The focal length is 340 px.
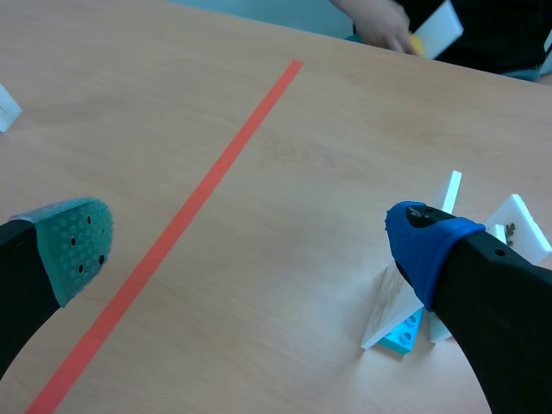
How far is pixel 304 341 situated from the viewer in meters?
0.306

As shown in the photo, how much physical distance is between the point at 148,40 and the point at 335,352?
22.99 inches

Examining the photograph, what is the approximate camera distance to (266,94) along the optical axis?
504 mm

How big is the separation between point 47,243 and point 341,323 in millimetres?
275

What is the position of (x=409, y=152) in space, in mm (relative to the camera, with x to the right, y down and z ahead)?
(167, -69, 440)

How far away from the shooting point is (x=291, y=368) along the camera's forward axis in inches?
11.54

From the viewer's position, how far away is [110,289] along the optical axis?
0.332 meters

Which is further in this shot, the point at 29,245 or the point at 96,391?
the point at 96,391

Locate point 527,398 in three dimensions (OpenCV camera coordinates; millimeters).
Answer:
(47, 37, 64)

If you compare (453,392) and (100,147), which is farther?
(100,147)

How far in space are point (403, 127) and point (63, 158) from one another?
45.5cm

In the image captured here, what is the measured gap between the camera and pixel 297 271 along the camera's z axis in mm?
345

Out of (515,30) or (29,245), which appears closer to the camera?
(29,245)

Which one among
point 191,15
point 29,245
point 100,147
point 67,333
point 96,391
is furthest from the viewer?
point 191,15

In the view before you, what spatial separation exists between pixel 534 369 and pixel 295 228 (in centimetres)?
31.3

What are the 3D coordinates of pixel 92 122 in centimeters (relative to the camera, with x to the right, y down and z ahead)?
(-26.6, -11.6, 47.0)

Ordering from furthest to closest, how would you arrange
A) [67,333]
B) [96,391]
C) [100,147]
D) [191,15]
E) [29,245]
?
1. [191,15]
2. [100,147]
3. [67,333]
4. [96,391]
5. [29,245]

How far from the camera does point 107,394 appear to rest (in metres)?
0.280

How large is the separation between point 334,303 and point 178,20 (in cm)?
58.9

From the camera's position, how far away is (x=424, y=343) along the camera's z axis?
0.305 meters

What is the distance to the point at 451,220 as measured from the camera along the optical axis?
0.294 feet

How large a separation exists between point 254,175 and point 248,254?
10.8 centimetres

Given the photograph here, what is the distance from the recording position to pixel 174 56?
1.842 ft
